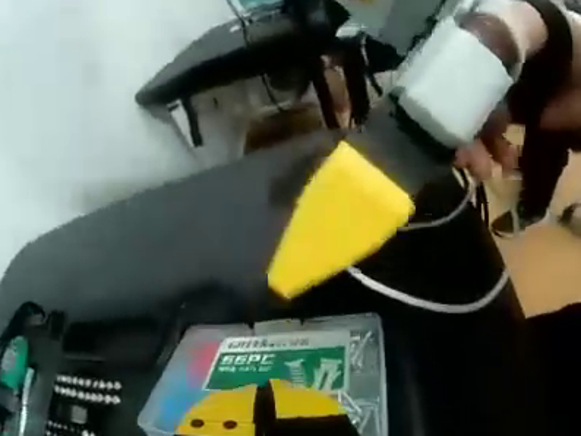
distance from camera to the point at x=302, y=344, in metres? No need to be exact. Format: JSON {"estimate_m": 0.14}
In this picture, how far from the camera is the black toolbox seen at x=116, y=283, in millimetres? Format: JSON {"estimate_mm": 218}
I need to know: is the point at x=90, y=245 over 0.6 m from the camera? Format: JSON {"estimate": false}
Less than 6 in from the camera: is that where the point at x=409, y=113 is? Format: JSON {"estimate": true}
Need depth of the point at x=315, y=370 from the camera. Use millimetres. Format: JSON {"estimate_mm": 125}
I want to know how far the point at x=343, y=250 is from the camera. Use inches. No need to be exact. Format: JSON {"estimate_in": 3}
